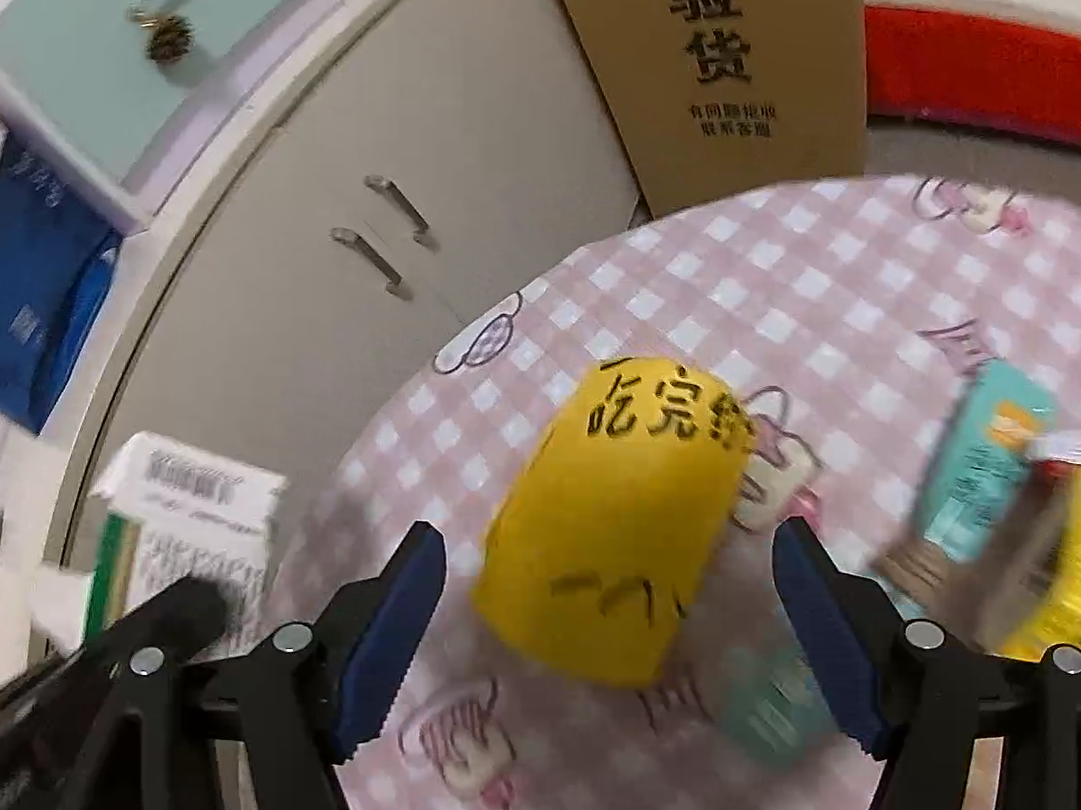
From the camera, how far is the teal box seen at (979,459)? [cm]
I'd estimate 13.7 cm.
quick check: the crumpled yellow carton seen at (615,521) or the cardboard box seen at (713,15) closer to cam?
That's the crumpled yellow carton.
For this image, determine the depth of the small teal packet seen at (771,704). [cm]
About 14.2 cm.
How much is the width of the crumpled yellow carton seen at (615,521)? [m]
I'd put it at 0.062 m.
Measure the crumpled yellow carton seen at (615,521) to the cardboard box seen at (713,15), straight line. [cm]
I get 78.8 cm.
